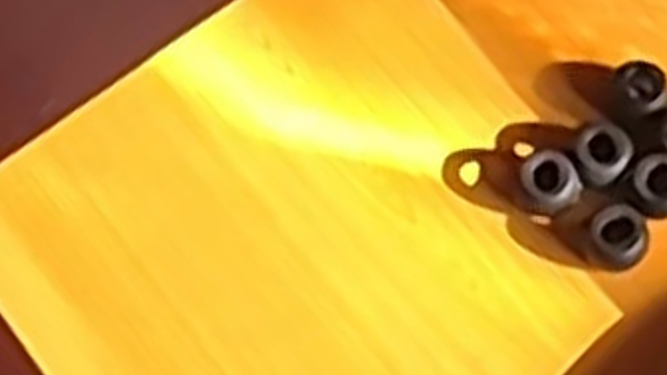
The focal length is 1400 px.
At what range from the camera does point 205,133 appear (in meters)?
0.392

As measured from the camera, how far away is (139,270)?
0.384 meters

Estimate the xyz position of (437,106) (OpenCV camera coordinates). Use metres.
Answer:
(0.029, -0.023, 0.392)

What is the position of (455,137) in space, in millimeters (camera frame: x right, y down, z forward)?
(34, -14, 387)

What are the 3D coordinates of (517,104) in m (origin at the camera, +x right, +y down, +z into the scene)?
(0.052, -0.023, 0.390)

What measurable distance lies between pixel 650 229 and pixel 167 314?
0.131m

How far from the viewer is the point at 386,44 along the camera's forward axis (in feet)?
1.312

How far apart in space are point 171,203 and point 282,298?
1.63 inches

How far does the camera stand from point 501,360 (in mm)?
362

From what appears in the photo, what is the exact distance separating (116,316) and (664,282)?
14.7 cm

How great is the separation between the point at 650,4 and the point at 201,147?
5.31 inches

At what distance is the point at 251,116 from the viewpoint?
1.287ft

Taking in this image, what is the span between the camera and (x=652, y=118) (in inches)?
14.70

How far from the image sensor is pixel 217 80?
0.397 metres

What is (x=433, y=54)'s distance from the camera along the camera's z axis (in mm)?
397

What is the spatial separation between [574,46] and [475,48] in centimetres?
2.9

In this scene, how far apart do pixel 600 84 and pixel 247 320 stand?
0.386 feet

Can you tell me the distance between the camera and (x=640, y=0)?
39.9cm
